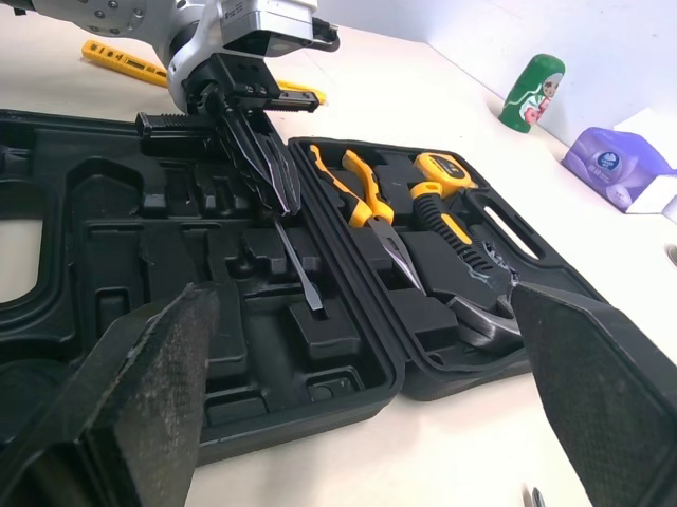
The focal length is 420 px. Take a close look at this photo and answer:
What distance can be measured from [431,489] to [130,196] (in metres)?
0.228

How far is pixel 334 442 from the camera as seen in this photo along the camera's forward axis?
187mm

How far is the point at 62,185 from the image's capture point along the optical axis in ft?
0.742

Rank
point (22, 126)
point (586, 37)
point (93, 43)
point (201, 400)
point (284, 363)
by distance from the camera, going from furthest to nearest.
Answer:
point (586, 37), point (93, 43), point (22, 126), point (284, 363), point (201, 400)

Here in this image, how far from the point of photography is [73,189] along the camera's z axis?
23.8cm

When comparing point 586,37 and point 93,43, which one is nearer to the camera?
point 93,43

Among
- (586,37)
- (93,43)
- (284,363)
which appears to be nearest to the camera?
(284,363)

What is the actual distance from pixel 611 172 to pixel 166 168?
0.546 metres

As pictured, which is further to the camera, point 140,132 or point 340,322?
point 140,132

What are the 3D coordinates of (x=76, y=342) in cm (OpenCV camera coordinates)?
(-10.8, 3.7, 17.0)

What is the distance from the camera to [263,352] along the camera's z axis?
0.197 metres

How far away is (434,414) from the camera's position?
0.214 meters

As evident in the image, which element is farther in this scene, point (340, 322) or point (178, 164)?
point (178, 164)

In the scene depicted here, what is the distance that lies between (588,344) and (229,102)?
23.0cm

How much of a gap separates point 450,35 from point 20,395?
92.7 cm

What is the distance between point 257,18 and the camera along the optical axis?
205 millimetres

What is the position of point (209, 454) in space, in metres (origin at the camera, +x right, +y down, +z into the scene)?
(-0.048, 0.074, 0.152)

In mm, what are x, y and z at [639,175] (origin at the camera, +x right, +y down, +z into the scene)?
(376, -97, 516)

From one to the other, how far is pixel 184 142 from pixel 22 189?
0.098 meters

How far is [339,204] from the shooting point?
286 millimetres

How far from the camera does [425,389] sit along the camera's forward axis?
0.208 metres

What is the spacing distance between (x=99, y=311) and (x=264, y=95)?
0.152 m

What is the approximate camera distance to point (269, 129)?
0.853 feet
